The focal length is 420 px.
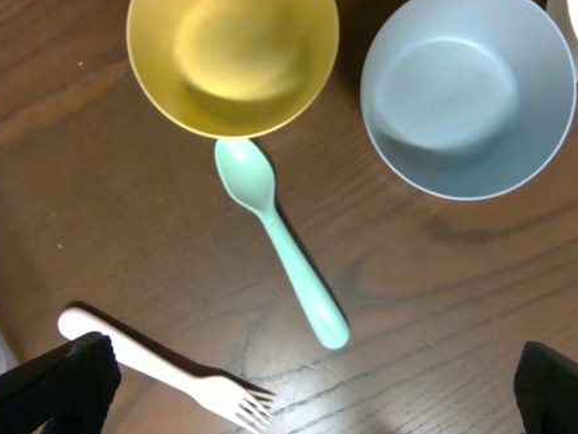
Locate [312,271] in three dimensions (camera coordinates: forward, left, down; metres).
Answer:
(0.281, -0.016, 0.037)

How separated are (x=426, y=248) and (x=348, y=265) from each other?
0.05 metres

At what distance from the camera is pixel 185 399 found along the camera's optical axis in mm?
296

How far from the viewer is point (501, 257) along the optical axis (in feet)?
0.91

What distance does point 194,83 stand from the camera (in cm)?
28.1

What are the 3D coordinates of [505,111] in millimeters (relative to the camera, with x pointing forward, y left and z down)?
(267, -142, -69)

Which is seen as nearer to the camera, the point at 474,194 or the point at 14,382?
the point at 14,382

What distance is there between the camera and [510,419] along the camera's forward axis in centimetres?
28.3

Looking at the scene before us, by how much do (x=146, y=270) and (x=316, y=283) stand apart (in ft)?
0.39

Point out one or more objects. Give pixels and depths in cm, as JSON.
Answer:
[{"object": "mint spoon", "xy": [281, 247], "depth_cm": 27.9}, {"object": "grey-blue bowl", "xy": [467, 93], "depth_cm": 27.0}, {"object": "yellow bowl", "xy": [234, 56], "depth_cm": 28.0}, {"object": "white fork", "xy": [170, 368], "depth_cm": 29.1}]

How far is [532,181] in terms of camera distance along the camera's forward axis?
273 millimetres

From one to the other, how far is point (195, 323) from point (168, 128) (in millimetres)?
135

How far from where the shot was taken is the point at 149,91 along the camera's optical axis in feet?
0.79

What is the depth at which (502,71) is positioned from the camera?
266 mm

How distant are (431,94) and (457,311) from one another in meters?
0.15

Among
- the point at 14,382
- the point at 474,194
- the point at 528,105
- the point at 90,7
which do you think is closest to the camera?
the point at 14,382

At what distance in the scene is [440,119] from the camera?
27.2cm
